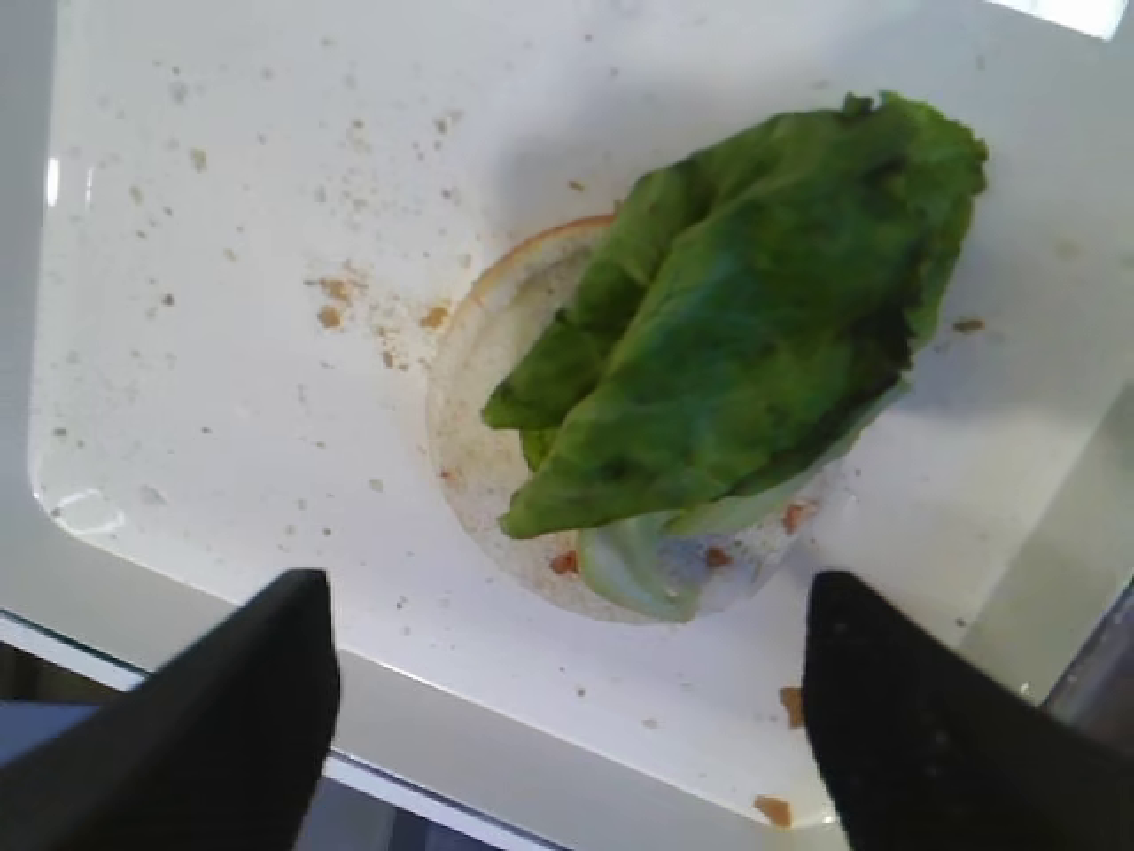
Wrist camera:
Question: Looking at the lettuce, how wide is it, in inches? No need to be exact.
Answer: 2 inches.

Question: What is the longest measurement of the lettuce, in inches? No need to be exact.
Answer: 4 inches.

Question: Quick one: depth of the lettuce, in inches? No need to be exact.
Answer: 6 inches.

